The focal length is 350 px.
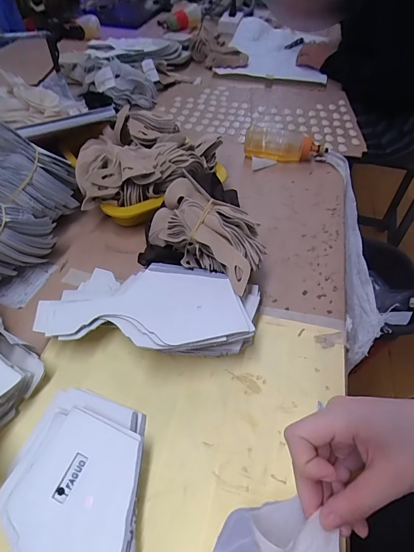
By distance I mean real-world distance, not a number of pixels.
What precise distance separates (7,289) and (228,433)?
1.027 feet

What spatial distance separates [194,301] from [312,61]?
42.08 inches

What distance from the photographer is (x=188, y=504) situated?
0.29 m

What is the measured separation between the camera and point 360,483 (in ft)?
0.74

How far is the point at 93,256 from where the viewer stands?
0.47m

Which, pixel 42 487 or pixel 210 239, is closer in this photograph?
pixel 42 487

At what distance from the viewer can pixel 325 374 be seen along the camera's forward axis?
1.184 feet

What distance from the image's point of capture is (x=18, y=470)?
284mm

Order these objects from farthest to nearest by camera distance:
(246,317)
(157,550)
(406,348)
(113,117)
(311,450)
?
1. (406,348)
2. (113,117)
3. (246,317)
4. (157,550)
5. (311,450)

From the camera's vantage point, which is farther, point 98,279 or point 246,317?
point 98,279

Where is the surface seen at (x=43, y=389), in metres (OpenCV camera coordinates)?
(-0.163, 0.113, 0.350)

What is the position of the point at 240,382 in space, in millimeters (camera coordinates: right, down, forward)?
(34, 109, 356)

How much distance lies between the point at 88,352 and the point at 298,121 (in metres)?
0.68

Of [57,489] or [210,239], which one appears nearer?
[57,489]

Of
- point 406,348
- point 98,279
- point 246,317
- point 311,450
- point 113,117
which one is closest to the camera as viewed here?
point 311,450

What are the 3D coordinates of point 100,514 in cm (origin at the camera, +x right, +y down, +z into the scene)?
(-8.1, 18.1, 26.5)

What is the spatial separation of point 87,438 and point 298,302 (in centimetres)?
26.7

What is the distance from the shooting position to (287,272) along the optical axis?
0.45 meters

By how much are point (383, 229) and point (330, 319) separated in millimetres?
1273

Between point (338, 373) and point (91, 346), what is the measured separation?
26.4cm

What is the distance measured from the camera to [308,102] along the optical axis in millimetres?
827

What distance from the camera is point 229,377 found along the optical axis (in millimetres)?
359

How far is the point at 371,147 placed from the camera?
100.7cm
